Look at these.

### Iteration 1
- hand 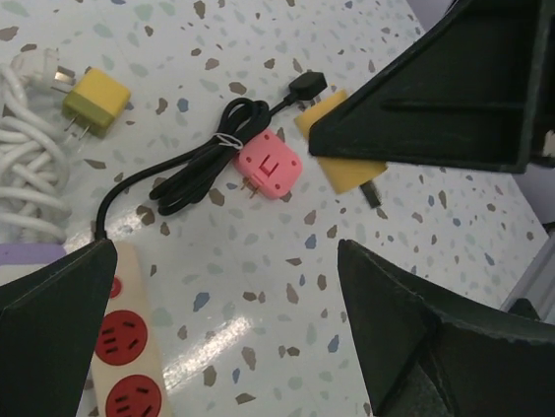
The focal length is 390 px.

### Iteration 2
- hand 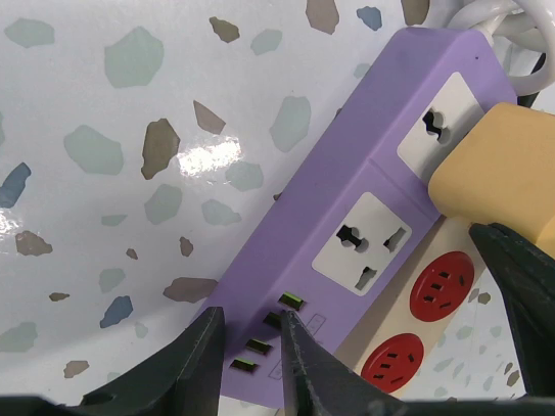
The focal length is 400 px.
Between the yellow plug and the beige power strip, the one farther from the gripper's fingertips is the yellow plug.
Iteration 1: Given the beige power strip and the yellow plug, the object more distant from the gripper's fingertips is the yellow plug.
